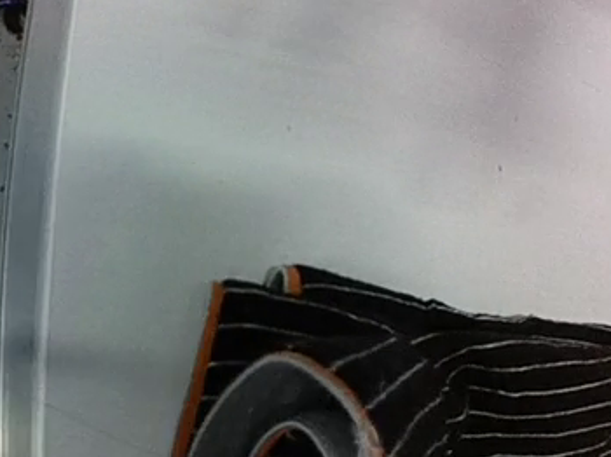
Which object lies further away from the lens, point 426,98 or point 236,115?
Point 426,98
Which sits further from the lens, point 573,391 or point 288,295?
Point 573,391
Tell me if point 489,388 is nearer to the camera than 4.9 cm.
No
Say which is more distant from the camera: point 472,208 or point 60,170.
Point 472,208
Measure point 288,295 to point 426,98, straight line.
6.6 cm
